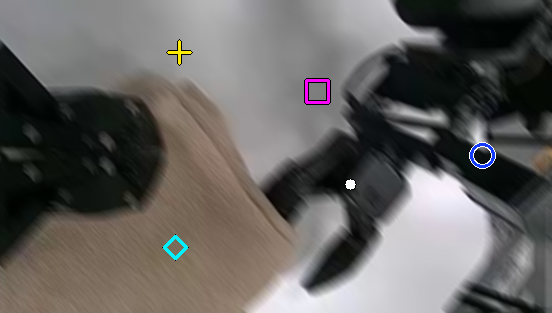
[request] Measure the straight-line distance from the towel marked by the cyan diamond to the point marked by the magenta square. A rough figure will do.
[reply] roughly 0.22 m
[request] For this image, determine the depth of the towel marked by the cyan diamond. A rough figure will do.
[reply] roughly 0.23 m
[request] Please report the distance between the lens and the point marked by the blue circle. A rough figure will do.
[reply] roughly 0.24 m
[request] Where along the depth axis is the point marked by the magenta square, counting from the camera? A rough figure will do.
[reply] roughly 0.35 m
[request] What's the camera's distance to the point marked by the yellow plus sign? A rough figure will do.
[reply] roughly 0.25 m
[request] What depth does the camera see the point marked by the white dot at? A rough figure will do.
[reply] roughly 0.28 m
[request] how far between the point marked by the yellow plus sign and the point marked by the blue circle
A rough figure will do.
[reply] roughly 0.25 m
